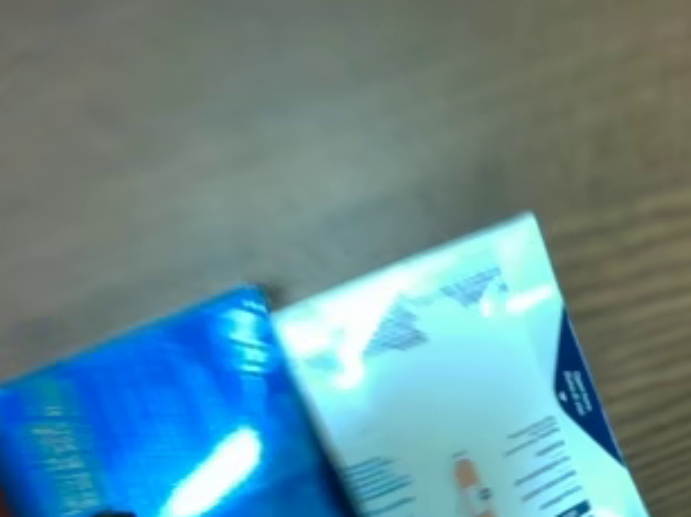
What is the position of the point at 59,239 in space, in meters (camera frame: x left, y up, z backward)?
(0.090, 0.006, -0.255)

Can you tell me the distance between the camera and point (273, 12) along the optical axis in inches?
10.12

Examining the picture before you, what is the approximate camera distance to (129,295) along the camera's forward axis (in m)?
0.253

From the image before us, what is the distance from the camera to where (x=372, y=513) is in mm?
203

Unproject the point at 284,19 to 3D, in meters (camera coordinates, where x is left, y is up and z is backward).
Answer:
(0.019, 0.081, -0.257)

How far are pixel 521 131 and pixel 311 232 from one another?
0.080 metres

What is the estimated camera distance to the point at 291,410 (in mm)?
217

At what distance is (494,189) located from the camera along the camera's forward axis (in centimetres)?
24.9

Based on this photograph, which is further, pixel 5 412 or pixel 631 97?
pixel 631 97

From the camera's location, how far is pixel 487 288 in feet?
0.684

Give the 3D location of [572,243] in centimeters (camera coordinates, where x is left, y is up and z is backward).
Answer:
(-8.0, 0.5, -24.7)

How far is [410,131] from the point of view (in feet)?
0.827

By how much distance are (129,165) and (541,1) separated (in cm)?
15.1

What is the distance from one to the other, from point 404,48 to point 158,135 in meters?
0.087

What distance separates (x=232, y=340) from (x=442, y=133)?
0.323ft

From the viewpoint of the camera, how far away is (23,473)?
0.222 metres

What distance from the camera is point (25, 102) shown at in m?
0.259

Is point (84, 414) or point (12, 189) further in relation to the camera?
point (12, 189)

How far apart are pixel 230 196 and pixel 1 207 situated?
0.071 m

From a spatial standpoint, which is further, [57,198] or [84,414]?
[57,198]

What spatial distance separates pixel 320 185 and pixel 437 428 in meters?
0.093
